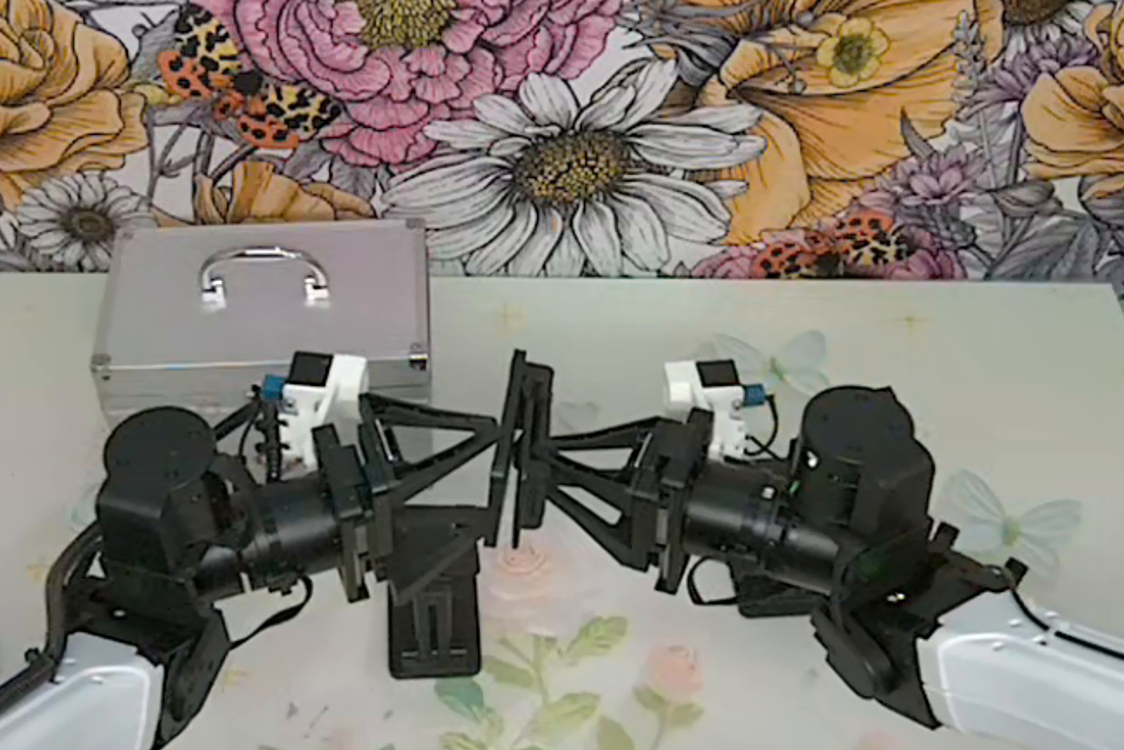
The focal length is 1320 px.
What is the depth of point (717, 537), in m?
0.745
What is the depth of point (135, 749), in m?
0.644
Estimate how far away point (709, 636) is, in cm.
101.0
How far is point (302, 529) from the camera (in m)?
0.728
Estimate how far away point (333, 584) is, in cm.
103.6
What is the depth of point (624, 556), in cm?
77.4
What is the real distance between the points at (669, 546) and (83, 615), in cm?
32.4
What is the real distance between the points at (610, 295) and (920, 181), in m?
0.302
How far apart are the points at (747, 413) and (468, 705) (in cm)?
31.5
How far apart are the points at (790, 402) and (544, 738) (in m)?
0.397
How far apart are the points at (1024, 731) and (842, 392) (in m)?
0.191
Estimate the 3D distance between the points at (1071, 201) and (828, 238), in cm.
22.1
